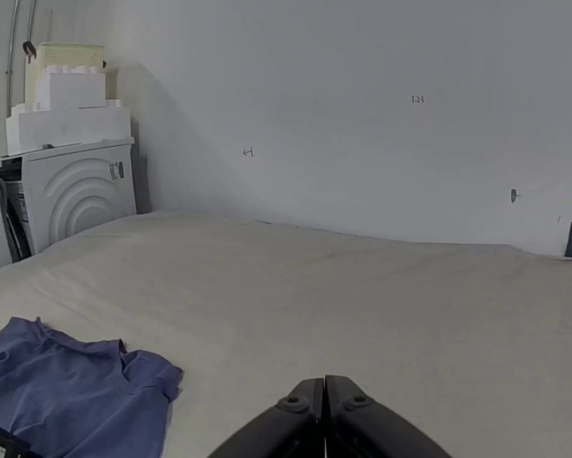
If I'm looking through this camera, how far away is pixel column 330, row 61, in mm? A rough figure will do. Approximately 1047 millimeters.
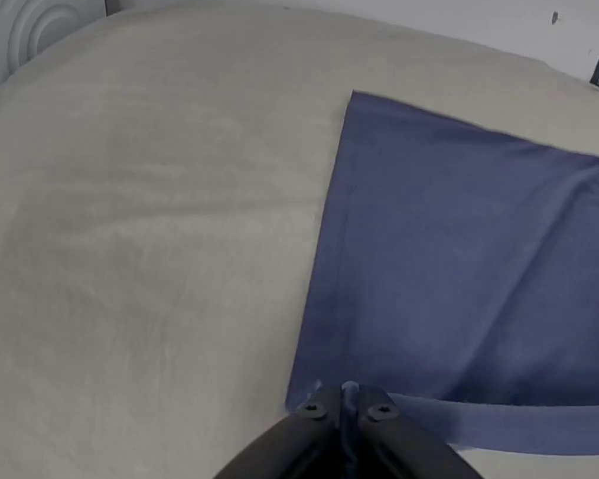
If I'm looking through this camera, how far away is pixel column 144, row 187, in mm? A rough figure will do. Approximately 298 millimeters.
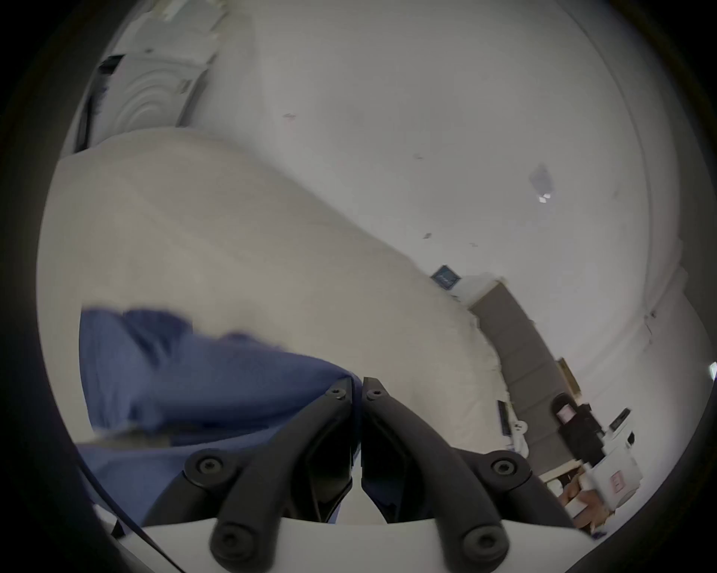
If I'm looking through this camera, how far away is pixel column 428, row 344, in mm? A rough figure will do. Approximately 657 millimeters.
